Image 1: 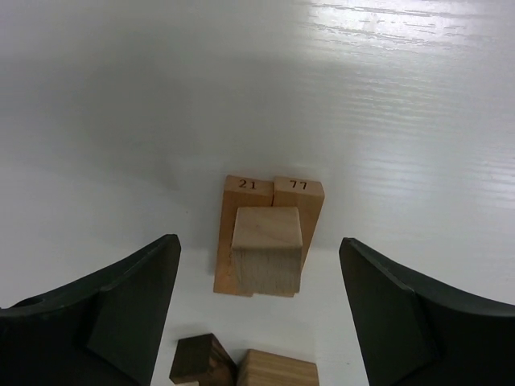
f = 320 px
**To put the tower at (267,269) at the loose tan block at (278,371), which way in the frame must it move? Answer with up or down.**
down

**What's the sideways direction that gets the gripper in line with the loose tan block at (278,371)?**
right

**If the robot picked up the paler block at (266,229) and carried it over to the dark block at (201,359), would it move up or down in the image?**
down

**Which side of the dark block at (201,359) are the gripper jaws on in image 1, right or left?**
right

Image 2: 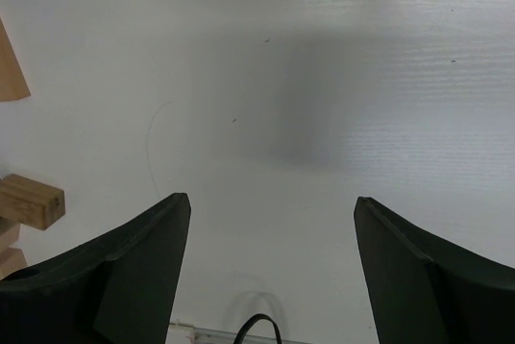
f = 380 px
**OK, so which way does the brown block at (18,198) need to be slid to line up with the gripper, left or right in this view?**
right

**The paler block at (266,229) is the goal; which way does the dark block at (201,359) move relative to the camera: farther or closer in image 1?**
closer

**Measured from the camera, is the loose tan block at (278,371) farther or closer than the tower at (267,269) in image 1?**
farther

